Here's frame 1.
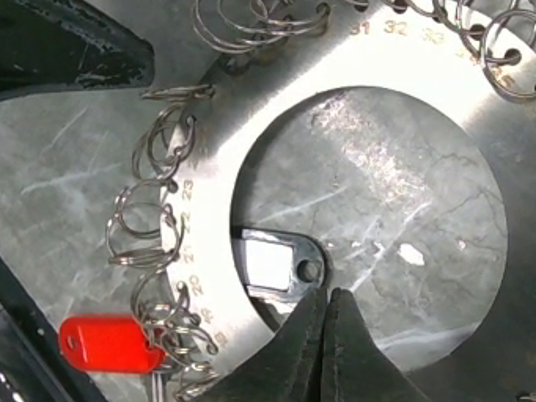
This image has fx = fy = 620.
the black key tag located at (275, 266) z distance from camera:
19.7 cm
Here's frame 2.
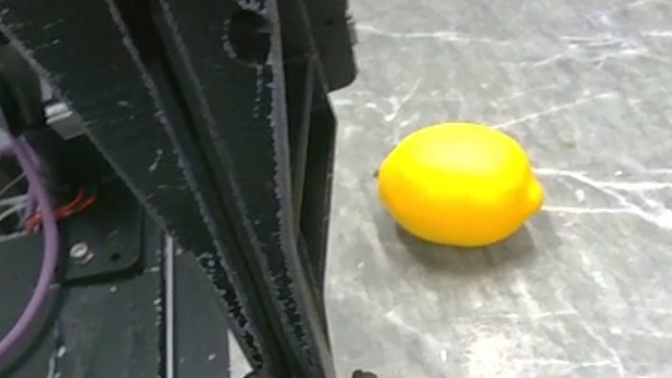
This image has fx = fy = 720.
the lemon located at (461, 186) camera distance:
37.7 cm
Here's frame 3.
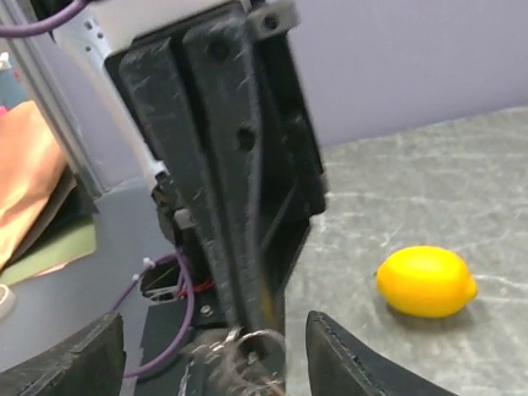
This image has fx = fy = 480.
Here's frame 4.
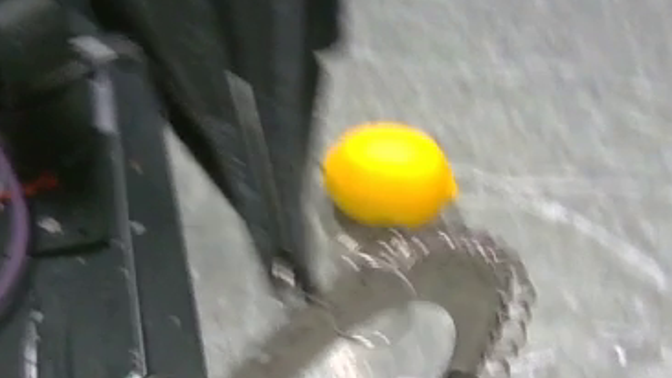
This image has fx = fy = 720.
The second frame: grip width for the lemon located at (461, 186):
8.0 cm
